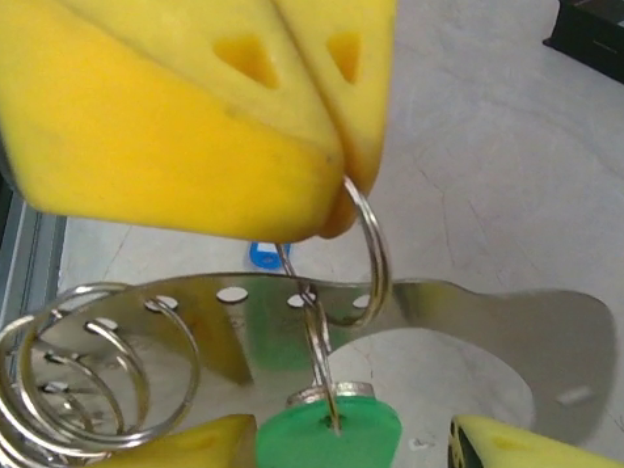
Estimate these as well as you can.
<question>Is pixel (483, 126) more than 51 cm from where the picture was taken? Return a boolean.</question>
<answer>false</answer>
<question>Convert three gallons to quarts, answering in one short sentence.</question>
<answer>Three gallons is 12 quarts.</answer>
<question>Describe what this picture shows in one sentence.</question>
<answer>Yellow gripper fingers are close to a metal ring linked to a green-headed key, with a curved metal plate holding more rings above a pale grey, veined surface.</answer>
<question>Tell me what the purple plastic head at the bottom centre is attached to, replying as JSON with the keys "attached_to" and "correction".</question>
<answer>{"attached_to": "a metal ring", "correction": "the plastic head is green, not purple"}</answer>
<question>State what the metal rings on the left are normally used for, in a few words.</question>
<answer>Holding keys together</answer>
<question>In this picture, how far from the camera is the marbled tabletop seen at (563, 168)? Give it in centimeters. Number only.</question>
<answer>33.6</answer>
